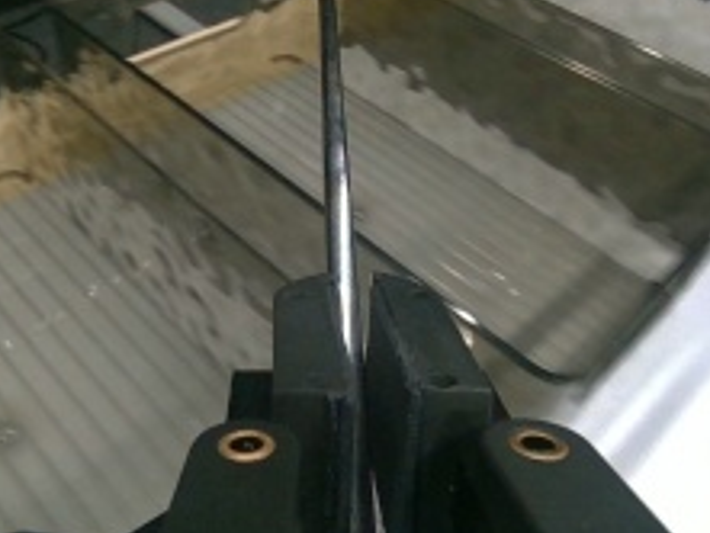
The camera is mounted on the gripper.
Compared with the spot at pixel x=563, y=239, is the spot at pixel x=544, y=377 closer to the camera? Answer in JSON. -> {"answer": true}
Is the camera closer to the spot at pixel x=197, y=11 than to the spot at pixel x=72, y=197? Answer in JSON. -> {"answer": false}
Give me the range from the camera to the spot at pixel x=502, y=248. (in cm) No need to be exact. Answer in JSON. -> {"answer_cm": 33}
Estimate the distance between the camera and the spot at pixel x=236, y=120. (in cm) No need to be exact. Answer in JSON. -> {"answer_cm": 38}
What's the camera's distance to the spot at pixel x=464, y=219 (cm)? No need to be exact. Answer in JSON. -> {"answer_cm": 34}
